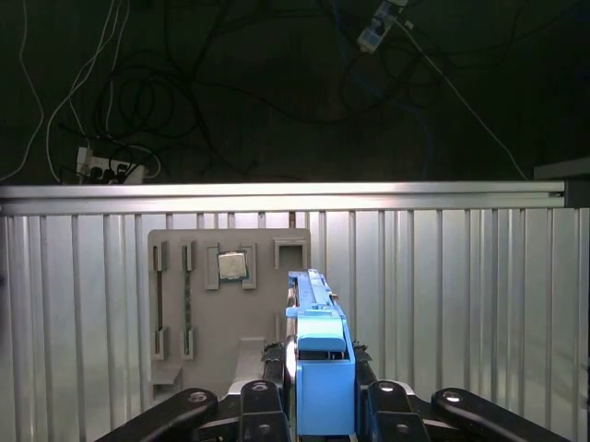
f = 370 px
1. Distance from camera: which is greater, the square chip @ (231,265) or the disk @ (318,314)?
the square chip
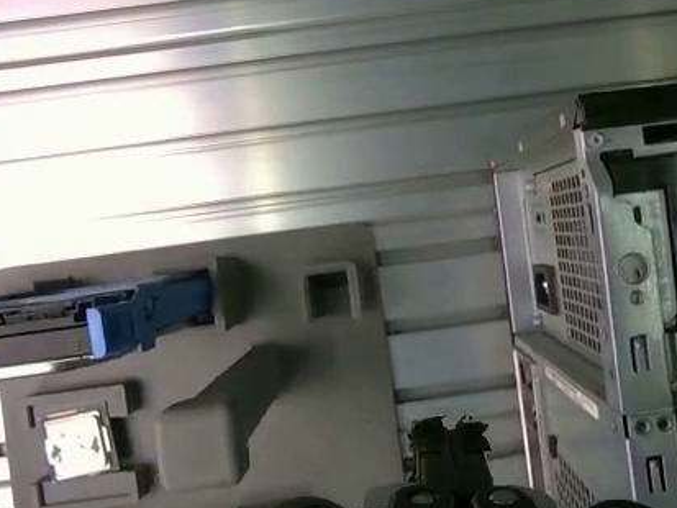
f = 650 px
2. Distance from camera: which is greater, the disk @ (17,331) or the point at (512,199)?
the point at (512,199)
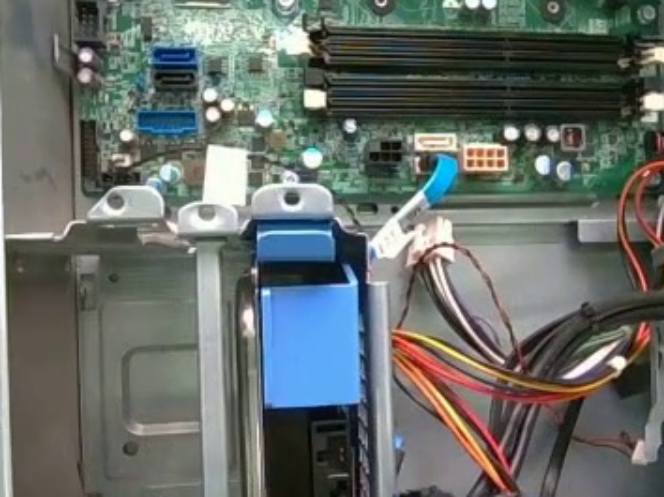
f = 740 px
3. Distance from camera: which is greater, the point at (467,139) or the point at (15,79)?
the point at (467,139)
